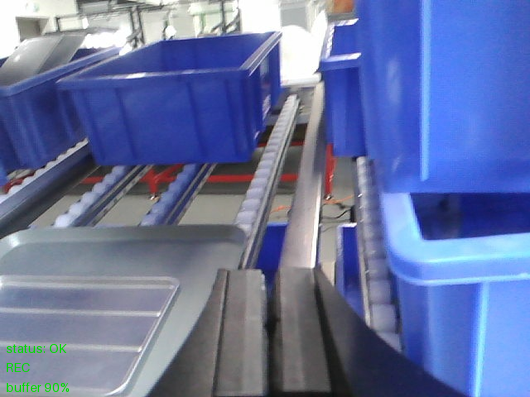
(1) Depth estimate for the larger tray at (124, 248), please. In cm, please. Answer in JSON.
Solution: {"result_cm": 52.2}
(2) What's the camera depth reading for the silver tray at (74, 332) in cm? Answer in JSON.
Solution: {"result_cm": 39.5}
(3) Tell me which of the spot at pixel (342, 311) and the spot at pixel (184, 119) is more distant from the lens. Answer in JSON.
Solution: {"result": "spot at pixel (184, 119)"}
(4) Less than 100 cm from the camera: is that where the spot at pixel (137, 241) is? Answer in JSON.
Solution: {"result": true}
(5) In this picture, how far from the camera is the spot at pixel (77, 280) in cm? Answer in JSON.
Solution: {"result_cm": 47.0}
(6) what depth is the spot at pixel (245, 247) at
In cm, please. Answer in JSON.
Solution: {"result_cm": 49.8}
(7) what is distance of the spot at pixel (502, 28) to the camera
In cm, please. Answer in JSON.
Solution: {"result_cm": 20.8}
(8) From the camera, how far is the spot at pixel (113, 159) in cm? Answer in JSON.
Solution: {"result_cm": 76.7}
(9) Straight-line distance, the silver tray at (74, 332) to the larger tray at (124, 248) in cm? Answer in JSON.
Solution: {"result_cm": 14.1}
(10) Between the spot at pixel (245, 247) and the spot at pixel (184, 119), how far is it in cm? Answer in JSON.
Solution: {"result_cm": 31.1}
